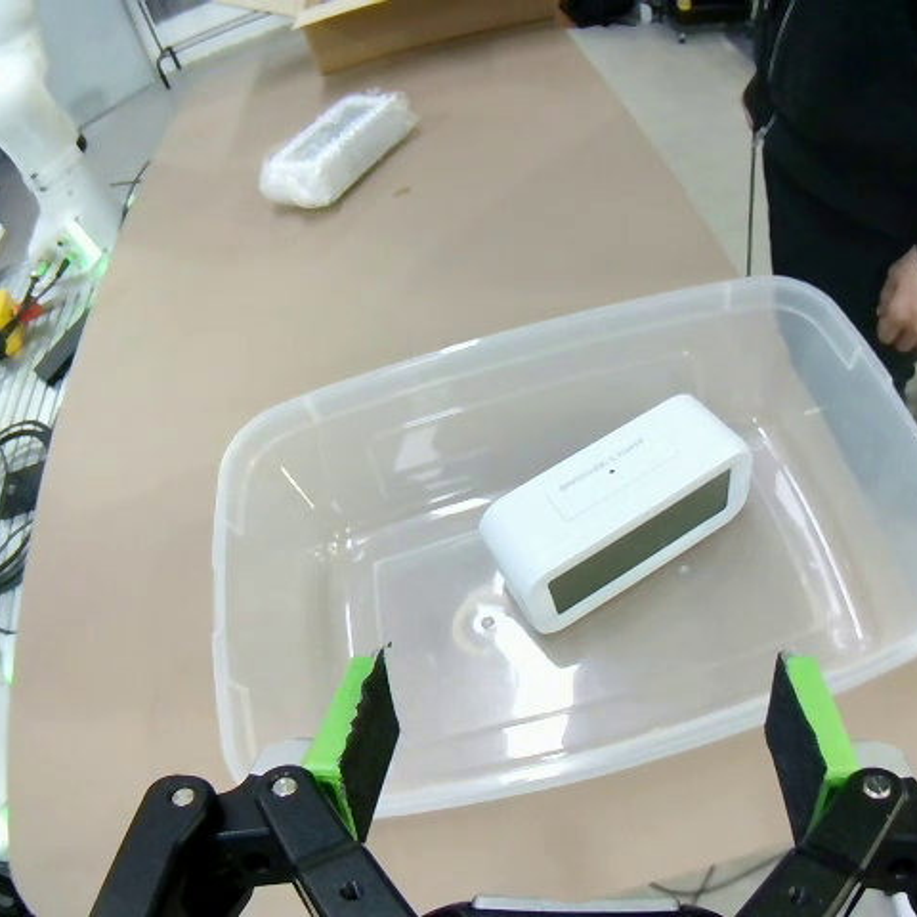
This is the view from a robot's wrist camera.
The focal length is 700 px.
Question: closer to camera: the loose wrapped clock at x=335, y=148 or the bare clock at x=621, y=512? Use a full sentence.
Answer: Comparing the loose wrapped clock at x=335, y=148 and the bare clock at x=621, y=512, the smaller distance from the camera belongs to the bare clock.

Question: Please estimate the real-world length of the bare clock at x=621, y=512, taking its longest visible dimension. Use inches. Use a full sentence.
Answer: Measured along its longest side, the bare clock at x=621, y=512 is about 5.3 in.

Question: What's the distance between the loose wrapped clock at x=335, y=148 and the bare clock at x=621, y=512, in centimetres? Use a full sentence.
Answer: Going straight from the loose wrapped clock at x=335, y=148 to the bare clock at x=621, y=512 covers 48.4 cm.

